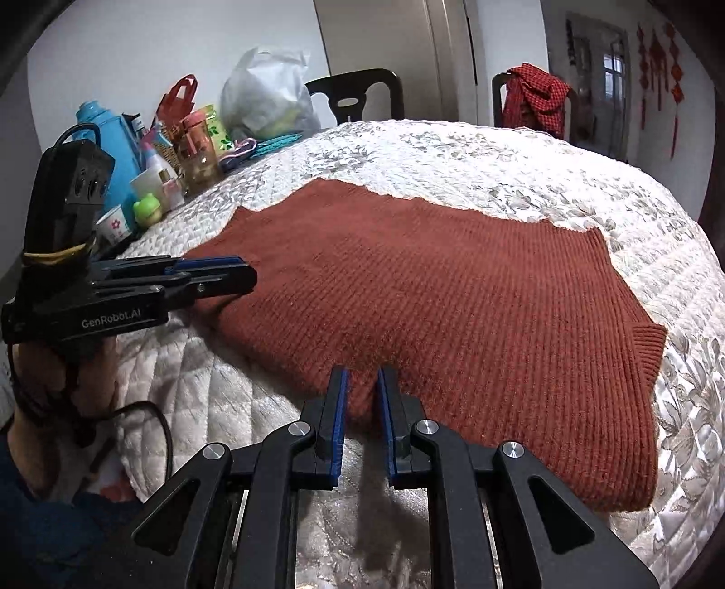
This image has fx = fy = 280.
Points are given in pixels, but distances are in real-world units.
pixel (577, 381) distance from pixel (340, 258) - 15.2 centimetres
estimated 3D distance, pixel (225, 311) to pixel (458, 198) - 23.8 centimetres
Distance (pixel (340, 278), pixel (360, 97)) - 91.0 centimetres
far object pixel (577, 381) vs pixel (340, 258) - pixel (340, 258)
far object pixel (257, 326) vs pixel (458, 198) - pixel (458, 198)
viewer distance to pixel (340, 278) - 16.2 centimetres
farther from camera (pixel (225, 311) vs pixel (360, 97)) - pixel (360, 97)
